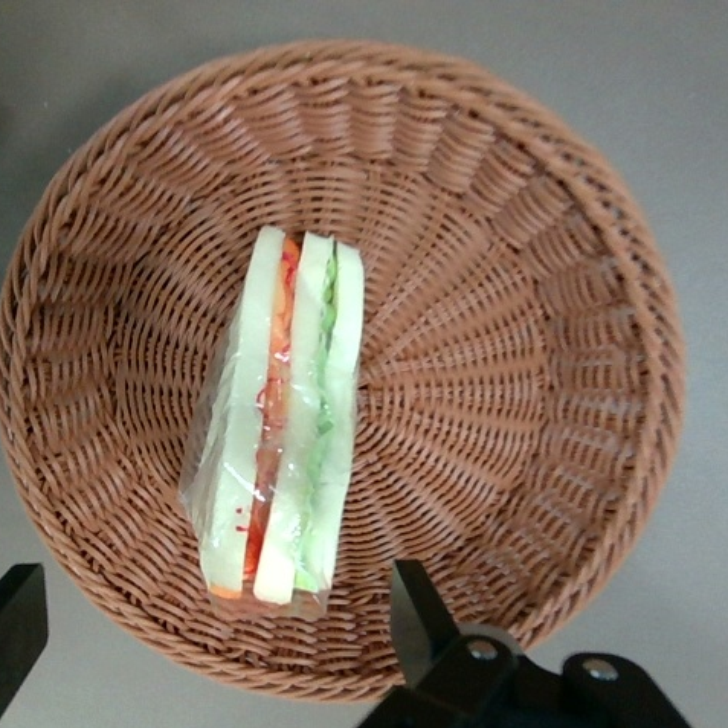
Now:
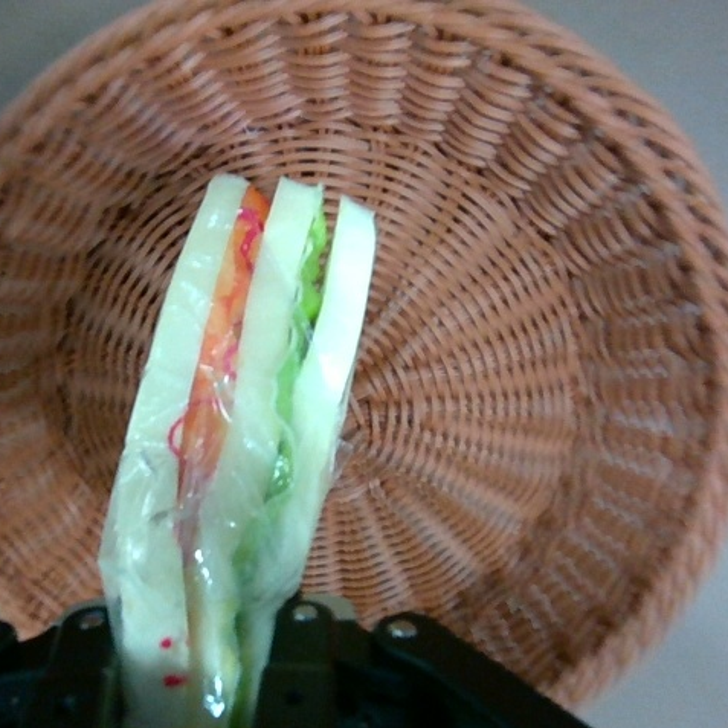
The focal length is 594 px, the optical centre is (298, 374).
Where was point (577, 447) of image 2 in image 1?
[542, 426]
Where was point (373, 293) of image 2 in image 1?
[370, 297]
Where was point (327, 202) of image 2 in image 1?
[333, 223]
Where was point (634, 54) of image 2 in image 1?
[587, 99]
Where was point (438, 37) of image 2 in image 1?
[420, 95]
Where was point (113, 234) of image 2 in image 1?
[155, 247]
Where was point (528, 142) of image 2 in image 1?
[496, 175]
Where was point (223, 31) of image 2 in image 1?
[250, 92]
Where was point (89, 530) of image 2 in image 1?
[129, 499]
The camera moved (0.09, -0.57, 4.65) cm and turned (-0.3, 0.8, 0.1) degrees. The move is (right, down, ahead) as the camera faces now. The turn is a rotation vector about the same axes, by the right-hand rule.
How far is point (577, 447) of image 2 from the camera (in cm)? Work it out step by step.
Match in image 1: (542, 426)
Lens distortion: small
Corrected for the turn = (542, 426) rotated by (0.3, -0.8, -0.1) degrees = (532, 422)
Shift in x = 532 - 577 = -45 px
Pixels from centre = 532 - 298 = 234 px
Depth = (focal length · move right - pixels from centre · move ahead) / shift = (594 · 0.09 - 234 · 4.65) / (-45) = (53.46 - 1088.1) / (-45) = -1034.64 / (-45) = 23.0 cm
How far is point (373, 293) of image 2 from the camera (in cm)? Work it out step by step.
Match in image 1: (370, 297)
Lens distortion: small
Corrected for the turn = (370, 297) rotated by (0.3, -0.8, -0.1) degrees = (362, 294)
Shift in x = 362 - 373 = -11 px
Pixels from centre = 362 - 298 = 64 px
Depth = (focal length · move right - pixels from centre · move ahead) / shift = (594 · 0.09 - 64 · 4.65) / (-11) = (53.46 - 297.6) / (-11) = -244.14 / (-11) = 22.2 cm
